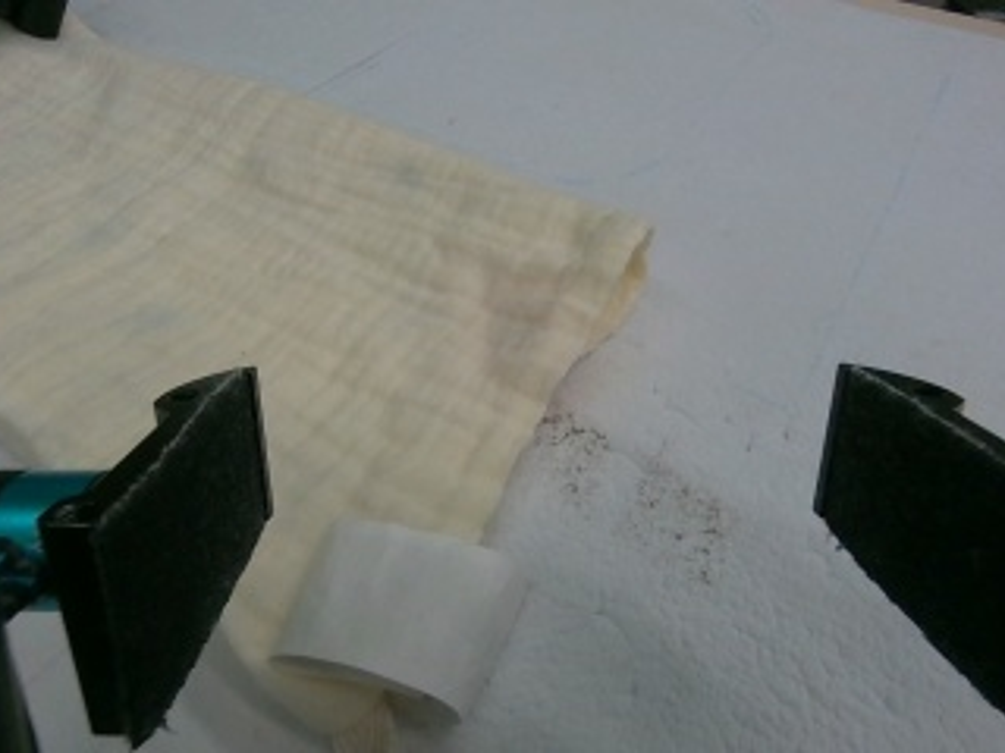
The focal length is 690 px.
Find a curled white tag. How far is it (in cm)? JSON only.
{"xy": [394, 638], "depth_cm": 11.7}
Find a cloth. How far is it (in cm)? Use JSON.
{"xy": [281, 265], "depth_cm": 19.5}
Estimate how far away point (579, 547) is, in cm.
14.3
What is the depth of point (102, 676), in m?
0.063
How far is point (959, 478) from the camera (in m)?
0.072
